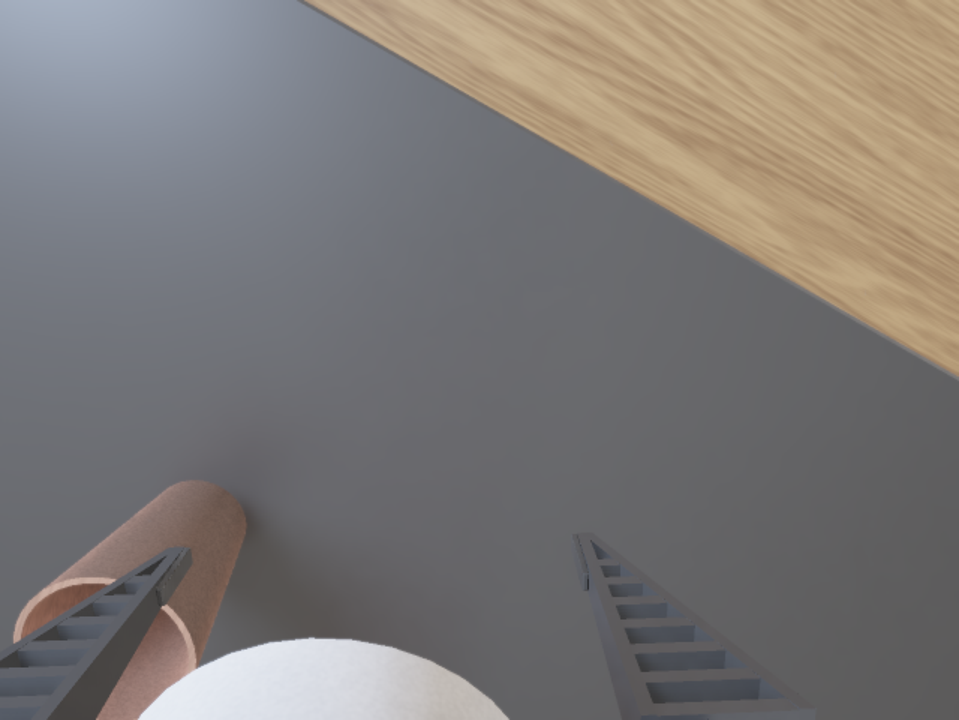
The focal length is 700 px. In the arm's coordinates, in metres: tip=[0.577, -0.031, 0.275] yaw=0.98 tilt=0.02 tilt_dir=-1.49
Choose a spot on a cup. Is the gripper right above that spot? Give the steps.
Cup: pixel (192, 606)
Going straight down, the gripper lands at: (429, 327)
Error right in the picture ~ -0.108 m
Error up in the picture ~ -0.103 m
Picture right, in the arm's axes = (cos(yaw), sin(yaw)) = (cos(0.98), sin(0.98)) = (0.557, 0.830)
Picture up, in the arm's axes = (-sin(yaw), cos(yaw)) = (-0.830, 0.557)
Move = error right * picture right + error up * picture up = -0.108 * (0.557, 0.830) + (-0.103) * (-0.830, 0.557) = (0.025, -0.147) m
Target = tip + move = (0.577, -0.031) + (0.025, -0.147) = (0.602, -0.178) m
Distance to move = sqrt(0.025**2 + (-0.147)**2) = 0.149 m
Lined up (within 0.02 m)? 0.149 >= 0.02, so no
